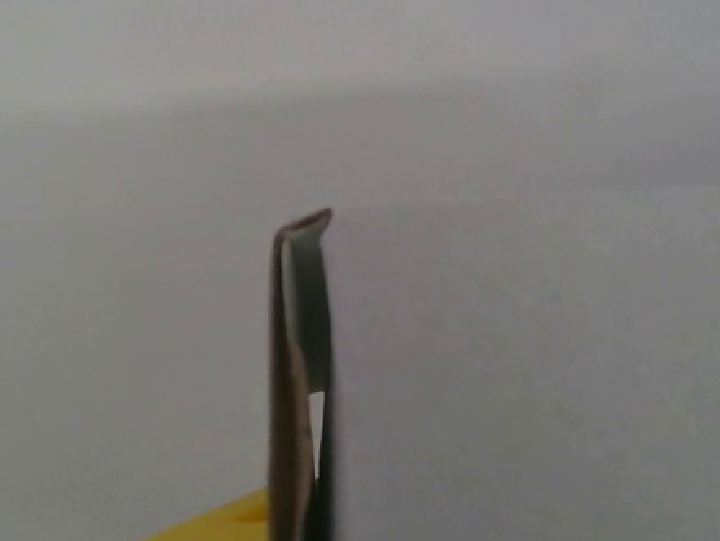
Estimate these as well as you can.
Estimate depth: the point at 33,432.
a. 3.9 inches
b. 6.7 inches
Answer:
b
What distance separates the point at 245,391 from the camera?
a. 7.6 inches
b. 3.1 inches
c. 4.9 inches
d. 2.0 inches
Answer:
a
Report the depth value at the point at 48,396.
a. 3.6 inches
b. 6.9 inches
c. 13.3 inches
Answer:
b
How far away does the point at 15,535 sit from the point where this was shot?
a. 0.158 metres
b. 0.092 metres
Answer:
a
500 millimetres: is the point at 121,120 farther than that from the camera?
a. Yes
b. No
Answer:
b
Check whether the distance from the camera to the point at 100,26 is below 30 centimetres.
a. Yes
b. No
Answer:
a
